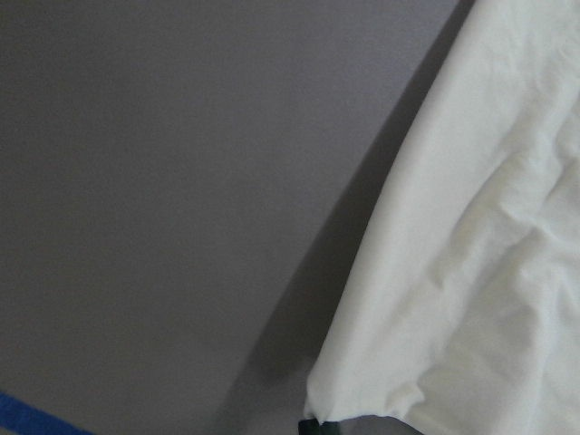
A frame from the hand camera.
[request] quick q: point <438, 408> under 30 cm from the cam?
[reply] Yes.
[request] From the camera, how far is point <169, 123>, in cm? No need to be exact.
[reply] 15 cm.
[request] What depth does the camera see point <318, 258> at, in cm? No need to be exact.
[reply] 18 cm.
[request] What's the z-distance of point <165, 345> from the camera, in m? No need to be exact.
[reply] 0.16 m.
